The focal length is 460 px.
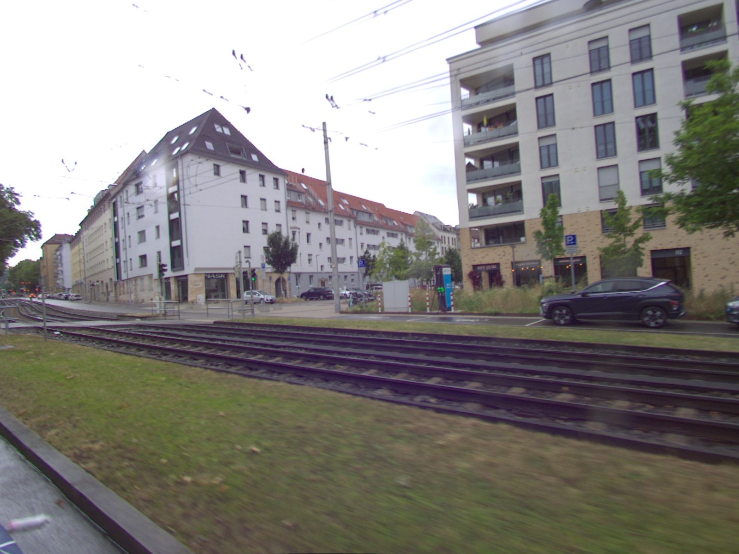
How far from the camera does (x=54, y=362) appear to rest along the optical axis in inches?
360

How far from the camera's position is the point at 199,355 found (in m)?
11.8

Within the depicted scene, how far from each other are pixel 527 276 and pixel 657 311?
22224 mm

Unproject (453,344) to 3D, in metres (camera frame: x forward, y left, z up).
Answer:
(12.05, -2.14, -1.69)

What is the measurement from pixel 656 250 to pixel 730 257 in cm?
374

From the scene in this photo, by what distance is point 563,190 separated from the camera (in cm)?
3396

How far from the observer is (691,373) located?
27.7 ft

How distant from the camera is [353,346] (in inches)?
511

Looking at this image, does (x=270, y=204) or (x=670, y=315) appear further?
(x=270, y=204)

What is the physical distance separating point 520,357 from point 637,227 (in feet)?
64.0

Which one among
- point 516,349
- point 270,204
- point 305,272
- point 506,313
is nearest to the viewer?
point 516,349

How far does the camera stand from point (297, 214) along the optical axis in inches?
2546

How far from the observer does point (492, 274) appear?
36483 mm

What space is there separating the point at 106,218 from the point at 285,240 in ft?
112

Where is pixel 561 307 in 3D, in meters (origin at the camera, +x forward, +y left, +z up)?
(16.64, -6.63, -1.02)

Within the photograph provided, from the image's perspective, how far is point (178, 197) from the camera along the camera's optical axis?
50.5m

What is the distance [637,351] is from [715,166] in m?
9.79

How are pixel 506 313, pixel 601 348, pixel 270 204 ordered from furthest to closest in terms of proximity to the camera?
pixel 270 204
pixel 506 313
pixel 601 348

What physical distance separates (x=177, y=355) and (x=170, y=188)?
4601 centimetres

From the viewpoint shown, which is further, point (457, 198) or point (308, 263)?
point (308, 263)

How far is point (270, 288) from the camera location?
5282 cm

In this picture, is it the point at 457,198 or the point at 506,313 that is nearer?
the point at 506,313

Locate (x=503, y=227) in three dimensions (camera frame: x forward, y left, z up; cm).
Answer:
(3585, -1006, 364)
